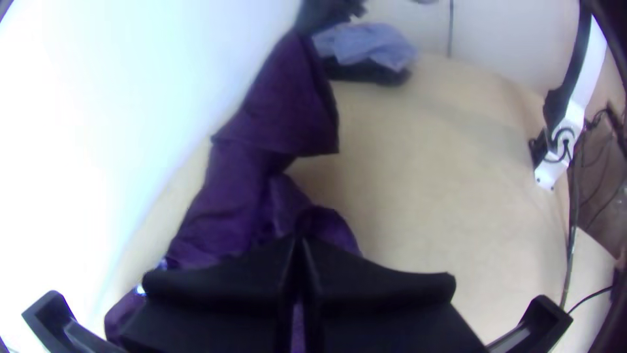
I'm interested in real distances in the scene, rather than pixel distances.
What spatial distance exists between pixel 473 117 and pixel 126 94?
0.714 meters

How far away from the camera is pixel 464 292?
0.191m

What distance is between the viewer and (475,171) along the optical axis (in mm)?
267

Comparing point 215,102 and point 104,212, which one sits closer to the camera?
point 104,212

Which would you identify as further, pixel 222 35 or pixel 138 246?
pixel 222 35

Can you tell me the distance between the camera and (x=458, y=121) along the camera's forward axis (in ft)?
1.057

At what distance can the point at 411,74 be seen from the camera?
0.423 metres

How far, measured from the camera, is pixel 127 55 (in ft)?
1.068

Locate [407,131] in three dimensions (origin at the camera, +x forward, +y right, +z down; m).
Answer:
(0.344, 0.185, -0.083)

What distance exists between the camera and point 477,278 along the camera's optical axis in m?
0.193

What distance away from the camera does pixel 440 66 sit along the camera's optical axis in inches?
16.39

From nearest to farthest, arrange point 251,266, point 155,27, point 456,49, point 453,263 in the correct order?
point 251,266 < point 453,263 < point 155,27 < point 456,49

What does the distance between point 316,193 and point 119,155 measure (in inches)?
17.79

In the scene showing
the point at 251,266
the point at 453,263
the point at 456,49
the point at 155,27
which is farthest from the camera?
the point at 456,49

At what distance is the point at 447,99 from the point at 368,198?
0.280 meters

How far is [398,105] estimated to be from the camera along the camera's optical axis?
1.252 ft

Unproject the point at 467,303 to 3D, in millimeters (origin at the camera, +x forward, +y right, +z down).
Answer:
(182, 204, 147)

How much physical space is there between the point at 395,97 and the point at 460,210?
0.253 m

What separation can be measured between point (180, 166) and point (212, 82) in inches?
9.60

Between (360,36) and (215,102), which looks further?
(215,102)

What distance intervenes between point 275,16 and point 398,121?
558mm

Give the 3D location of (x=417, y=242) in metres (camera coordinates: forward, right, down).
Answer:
(0.248, 0.151, 0.077)

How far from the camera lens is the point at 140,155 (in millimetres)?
445
